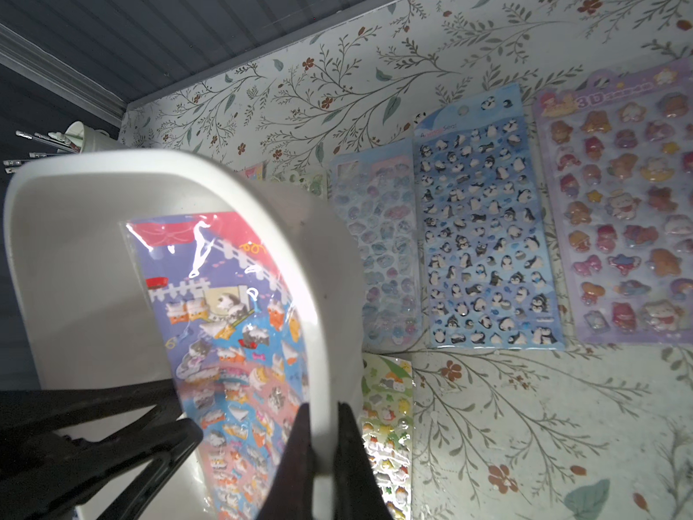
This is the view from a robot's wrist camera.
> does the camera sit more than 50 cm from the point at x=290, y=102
No.
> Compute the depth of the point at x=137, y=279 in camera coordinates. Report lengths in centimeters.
14.8 cm.
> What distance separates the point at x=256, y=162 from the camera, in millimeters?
407 mm.
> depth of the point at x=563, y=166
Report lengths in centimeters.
24.9 cm.
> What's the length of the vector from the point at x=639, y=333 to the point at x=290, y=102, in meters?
0.419 m.
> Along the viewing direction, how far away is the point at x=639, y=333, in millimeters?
213 mm.
